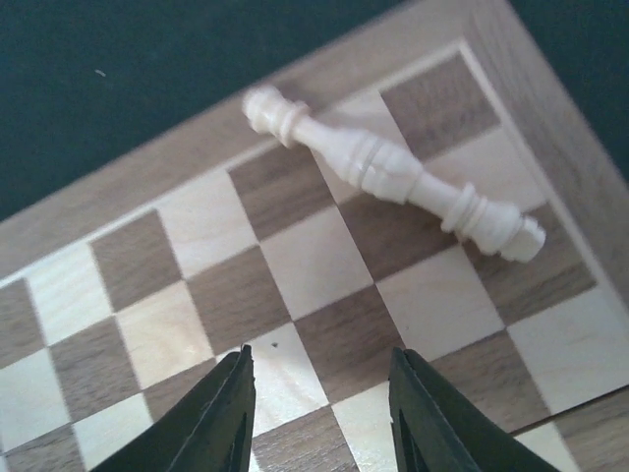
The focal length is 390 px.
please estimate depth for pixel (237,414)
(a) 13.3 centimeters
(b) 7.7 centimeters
b
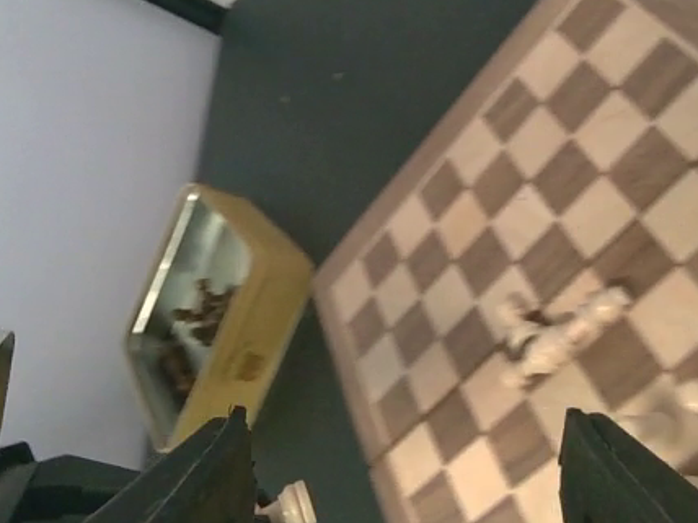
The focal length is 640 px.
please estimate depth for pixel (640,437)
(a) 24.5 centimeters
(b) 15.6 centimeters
a
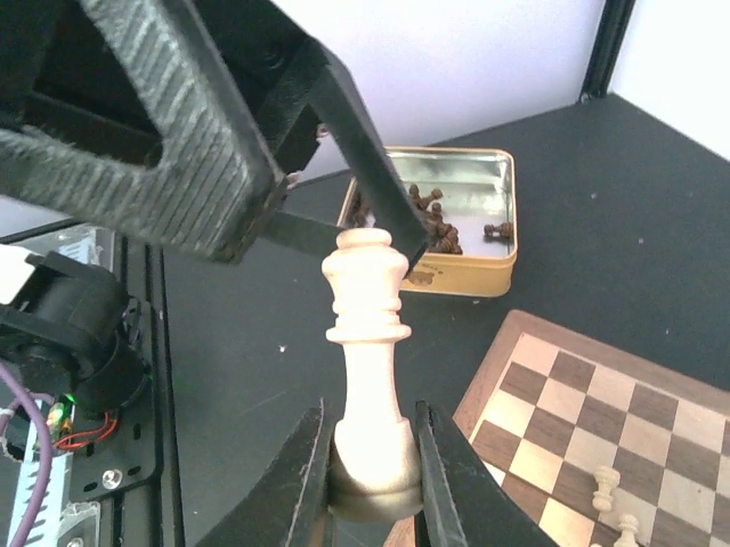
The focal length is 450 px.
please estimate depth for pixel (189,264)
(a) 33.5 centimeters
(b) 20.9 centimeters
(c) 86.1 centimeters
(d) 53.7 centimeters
d
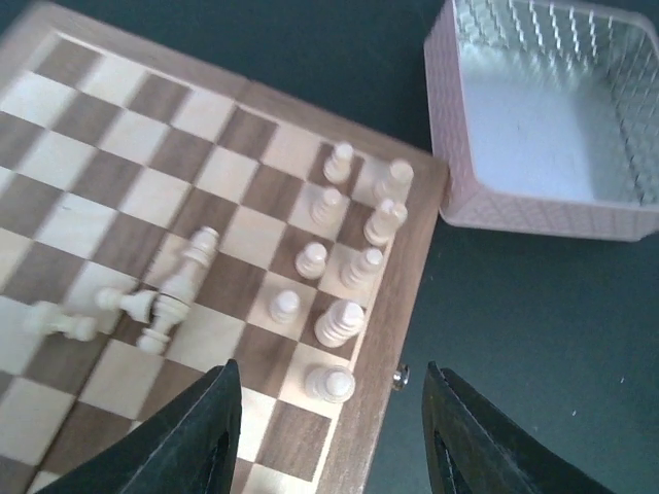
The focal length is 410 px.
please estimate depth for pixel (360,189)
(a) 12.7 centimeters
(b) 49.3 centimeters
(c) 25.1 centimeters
c
